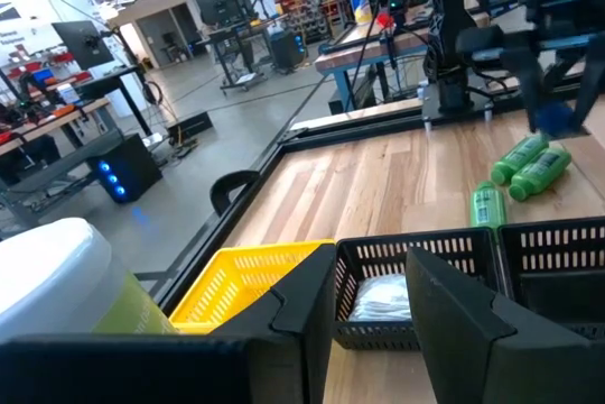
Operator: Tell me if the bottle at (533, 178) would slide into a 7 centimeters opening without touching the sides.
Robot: Yes.
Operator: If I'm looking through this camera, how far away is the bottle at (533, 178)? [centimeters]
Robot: 43.1 centimeters.
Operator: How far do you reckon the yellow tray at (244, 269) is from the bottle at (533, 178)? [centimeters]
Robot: 36.0 centimeters.
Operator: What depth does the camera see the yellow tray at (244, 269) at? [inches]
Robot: 16.8 inches.
